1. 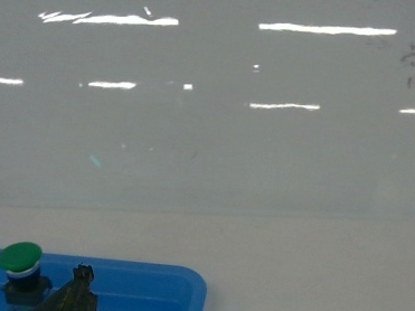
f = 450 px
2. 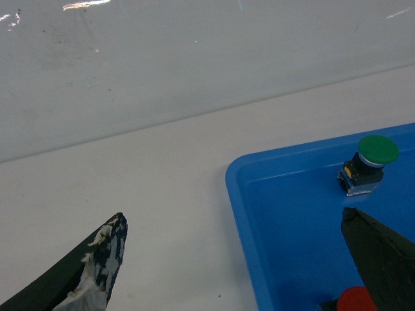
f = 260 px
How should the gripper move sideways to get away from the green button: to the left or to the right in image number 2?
left
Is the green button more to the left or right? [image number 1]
left
